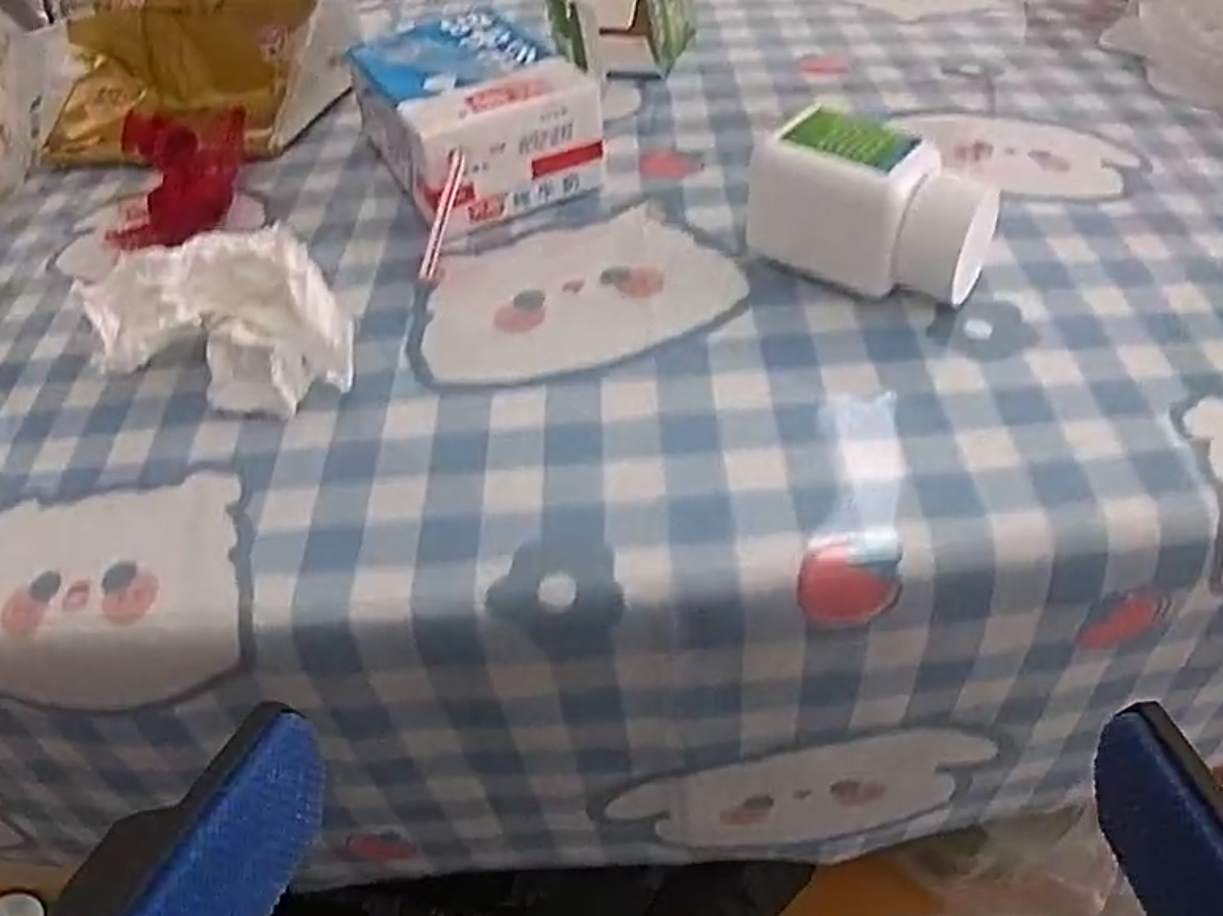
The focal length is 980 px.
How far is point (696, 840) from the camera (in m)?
0.306
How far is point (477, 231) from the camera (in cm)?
32.2
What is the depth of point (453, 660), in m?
0.217
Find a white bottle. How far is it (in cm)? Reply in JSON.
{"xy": [856, 206], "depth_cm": 26.8}
